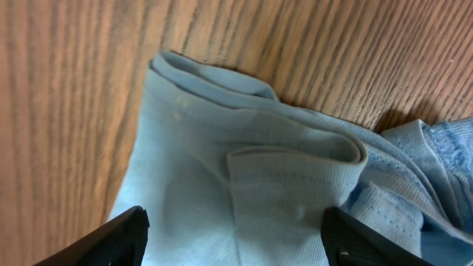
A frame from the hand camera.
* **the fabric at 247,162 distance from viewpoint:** 102 millimeters.
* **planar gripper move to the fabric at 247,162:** Right: 6 millimeters / up: 17 millimeters.
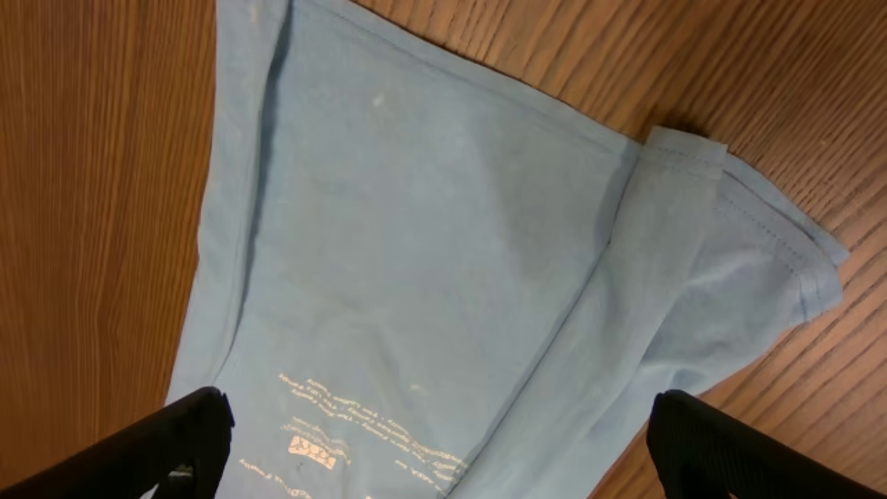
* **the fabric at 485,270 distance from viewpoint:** 256 millimeters.
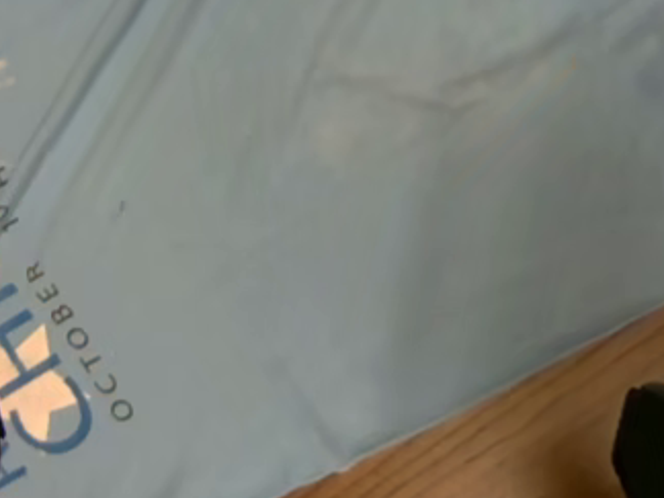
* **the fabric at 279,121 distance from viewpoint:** 396 millimeters.
